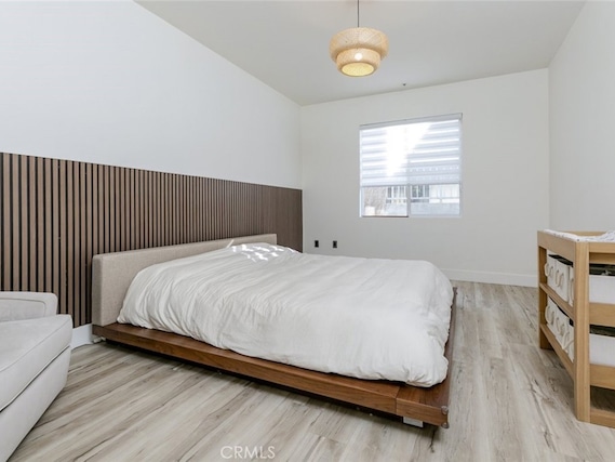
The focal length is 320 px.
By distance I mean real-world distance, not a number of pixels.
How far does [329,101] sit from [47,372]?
5.05m

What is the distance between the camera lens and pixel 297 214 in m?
5.55

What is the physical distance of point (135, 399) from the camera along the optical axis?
1.72 metres

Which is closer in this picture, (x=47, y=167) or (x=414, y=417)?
(x=414, y=417)

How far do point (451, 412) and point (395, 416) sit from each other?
299 mm

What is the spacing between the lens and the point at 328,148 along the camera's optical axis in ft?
17.9

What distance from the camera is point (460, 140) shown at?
4.60m

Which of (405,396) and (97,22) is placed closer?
(405,396)

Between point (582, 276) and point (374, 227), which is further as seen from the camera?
point (374, 227)

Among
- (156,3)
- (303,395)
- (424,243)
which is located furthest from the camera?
(424,243)

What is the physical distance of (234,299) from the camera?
1.95 metres

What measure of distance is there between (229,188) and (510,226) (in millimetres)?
3782

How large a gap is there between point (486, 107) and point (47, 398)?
17.5 ft

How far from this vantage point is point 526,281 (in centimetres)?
427

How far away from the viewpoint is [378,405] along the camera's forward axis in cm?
145

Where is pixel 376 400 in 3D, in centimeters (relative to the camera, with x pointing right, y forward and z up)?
(31, 146, -77)

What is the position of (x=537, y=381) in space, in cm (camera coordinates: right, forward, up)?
(136, 190, -89)

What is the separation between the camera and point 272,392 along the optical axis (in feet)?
5.92

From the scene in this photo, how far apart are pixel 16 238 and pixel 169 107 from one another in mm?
1714

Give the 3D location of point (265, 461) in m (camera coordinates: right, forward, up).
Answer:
(-0.17, 1.30, -0.94)

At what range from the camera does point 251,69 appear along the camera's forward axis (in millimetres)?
4114

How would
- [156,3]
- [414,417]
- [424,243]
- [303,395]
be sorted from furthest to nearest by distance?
[424,243], [156,3], [303,395], [414,417]

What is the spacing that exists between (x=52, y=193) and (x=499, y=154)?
4.98 meters
